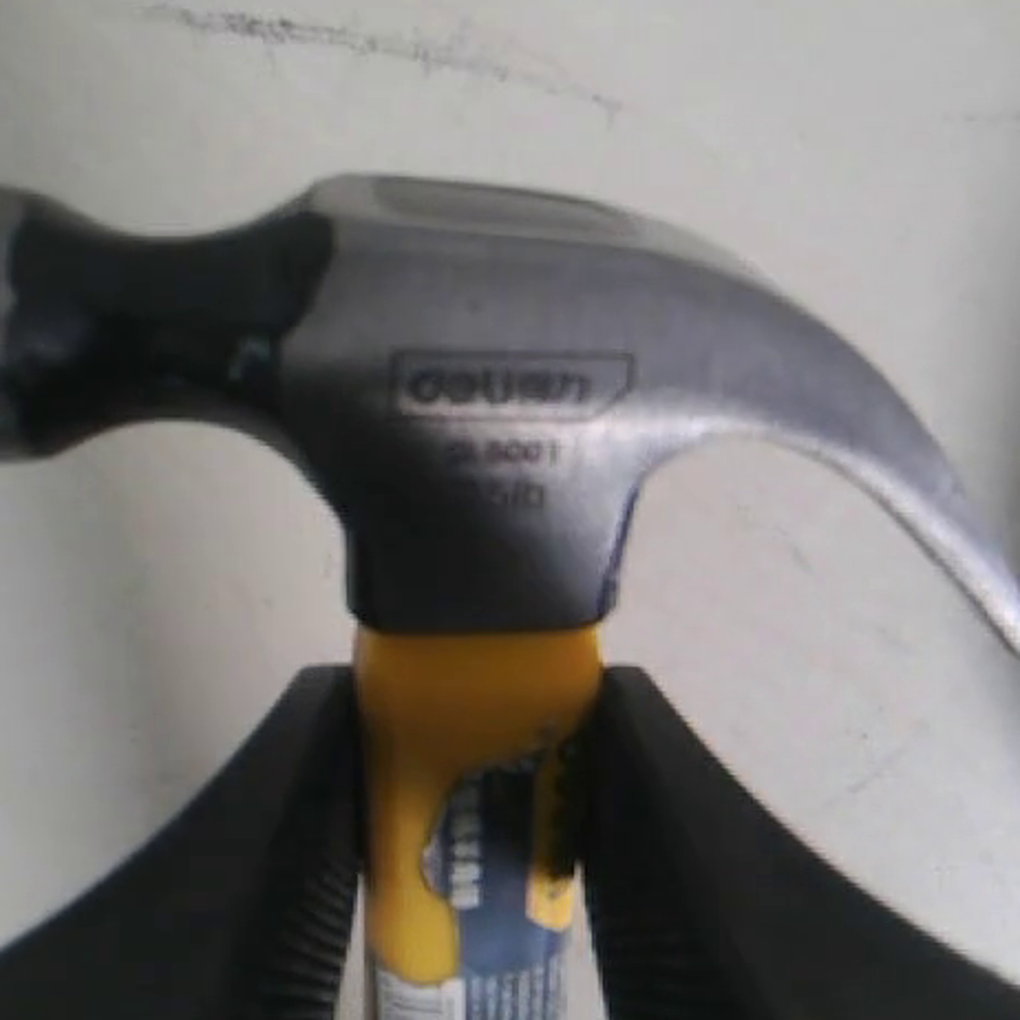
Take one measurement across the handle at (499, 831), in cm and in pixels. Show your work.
Real span ≈ 2.0 cm
Edges: (369, 831), (575, 831)
Apparent span = 575 - 369 = 206 px
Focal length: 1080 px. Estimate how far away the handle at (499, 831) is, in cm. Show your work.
Distance = focal length · real span / apparent span = 1080 · 2.0 / 206 = 10.5 cm
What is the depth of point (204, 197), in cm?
15.1
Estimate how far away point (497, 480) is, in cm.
8.1
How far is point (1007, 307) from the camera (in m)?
0.157
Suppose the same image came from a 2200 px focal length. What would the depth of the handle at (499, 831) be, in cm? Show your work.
Distance = focal length · real span / apparent span = 2200 · 2.0 / 206 = 21.4 cm
